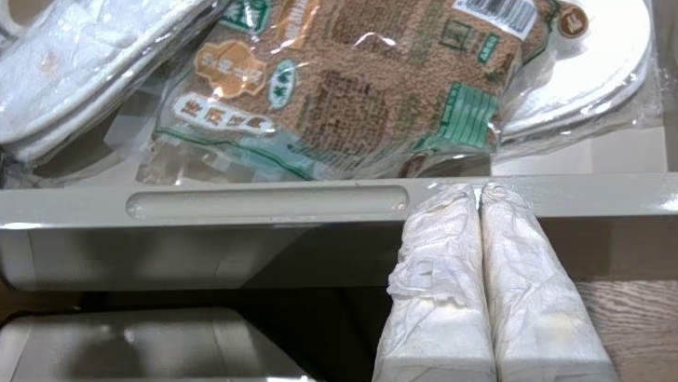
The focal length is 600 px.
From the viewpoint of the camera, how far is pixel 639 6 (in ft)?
1.36

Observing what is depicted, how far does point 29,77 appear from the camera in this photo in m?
0.49

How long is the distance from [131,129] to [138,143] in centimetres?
1.1

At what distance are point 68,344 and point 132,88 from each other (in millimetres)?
304

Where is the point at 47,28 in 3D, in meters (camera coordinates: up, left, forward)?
(0.120, 0.215, 0.492)

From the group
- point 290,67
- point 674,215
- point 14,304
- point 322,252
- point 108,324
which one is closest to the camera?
point 674,215

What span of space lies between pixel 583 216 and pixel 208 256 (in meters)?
0.18

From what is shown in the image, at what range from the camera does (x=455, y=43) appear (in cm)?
39.3

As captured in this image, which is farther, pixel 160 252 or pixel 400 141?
pixel 400 141

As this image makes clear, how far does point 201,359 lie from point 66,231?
0.35 metres

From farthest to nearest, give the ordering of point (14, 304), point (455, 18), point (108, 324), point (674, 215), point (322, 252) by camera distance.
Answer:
point (14, 304) > point (108, 324) > point (455, 18) > point (322, 252) > point (674, 215)

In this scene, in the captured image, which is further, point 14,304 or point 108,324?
point 14,304

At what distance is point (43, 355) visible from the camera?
639 mm

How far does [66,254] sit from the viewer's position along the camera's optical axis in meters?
0.32

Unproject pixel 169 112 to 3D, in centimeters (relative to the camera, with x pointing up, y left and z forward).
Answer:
(5.7, 12.3, 47.2)

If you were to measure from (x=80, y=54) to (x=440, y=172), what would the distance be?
28.1 cm

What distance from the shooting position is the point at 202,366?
597mm

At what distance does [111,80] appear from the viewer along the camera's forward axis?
47.2 cm

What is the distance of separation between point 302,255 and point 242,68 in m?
0.21

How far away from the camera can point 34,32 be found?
496 millimetres

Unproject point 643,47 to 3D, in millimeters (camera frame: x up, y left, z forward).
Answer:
(104, -220, 414)

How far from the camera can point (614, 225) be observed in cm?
24.5

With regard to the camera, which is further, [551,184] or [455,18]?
[455,18]
